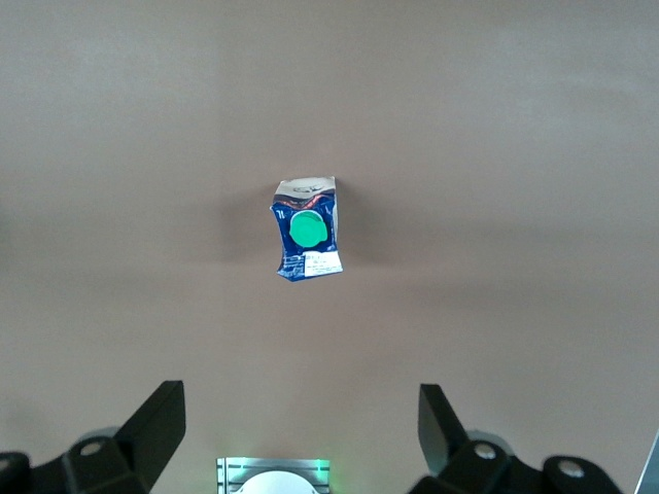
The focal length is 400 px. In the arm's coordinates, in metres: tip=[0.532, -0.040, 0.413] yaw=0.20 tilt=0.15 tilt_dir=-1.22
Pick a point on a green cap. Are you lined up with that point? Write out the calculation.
Green cap: pixel (307, 225)
Going straight down, the gripper lands at: (312, 251)
Error right in the picture: about -0.004 m
Error up in the picture: about 0.025 m
Picture right, in the arm's axes = (cos(yaw), sin(yaw)) = (cos(0.20), sin(0.20)) = (0.980, 0.199)
Picture up, in the arm's axes = (-sin(yaw), cos(yaw)) = (-0.199, 0.980)
Move = error right * picture right + error up * picture up = -0.004 * (0.980, 0.199) + 0.025 * (-0.199, 0.980) = (-0.009, 0.024) m
Goal = tip + move = (0.532, -0.040) + (-0.009, 0.024) = (0.523, -0.016) m
Length of the move = sqrt((-0.009)^2 + 0.024^2) = 0.026 m
Lined up (within 0.02 m)? 0.026 >= 0.02, so no
